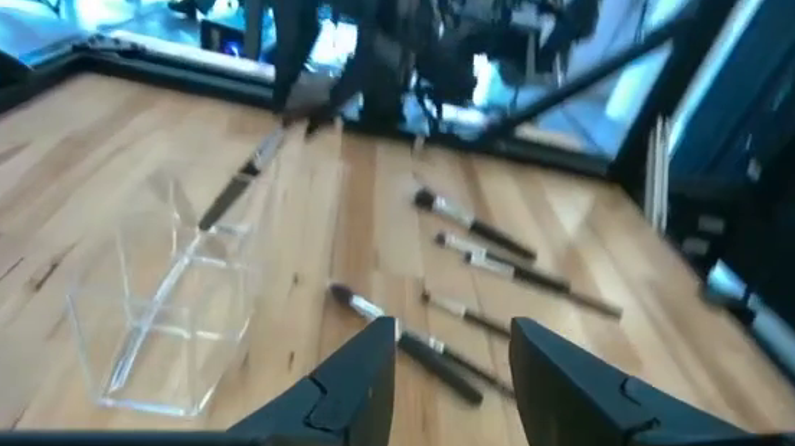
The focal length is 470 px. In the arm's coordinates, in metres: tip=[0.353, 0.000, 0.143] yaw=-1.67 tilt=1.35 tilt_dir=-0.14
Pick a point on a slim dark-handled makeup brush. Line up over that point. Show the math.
Slim dark-handled makeup brush: at (428, 202)
Spot straight below the gripper: below the image
Offset right in the image: about 0.028 m
Offset up in the image: about 0.358 m
Image right, in the arm's axes = (cos(yaw), sin(yaw)) = (cos(-1.67), sin(-1.67)) = (-0.099, -0.995)
Image up, in the arm's axes = (-sin(yaw), cos(yaw)) = (0.995, -0.099)
Move = offset right * image right + offset up * image up = 0.028 * (-0.099, -0.995) + 0.358 * (0.995, -0.099) = (0.353, -0.063) m
New position = tip + move = (0.353, 0.000) + (0.353, -0.063) = (0.706, -0.063) m
Length of the move = sqrt(0.353^2 + (-0.063)^2) = 0.359 m
Lined up before the move (within 0.02 m)? 0.359 >= 0.02, so no
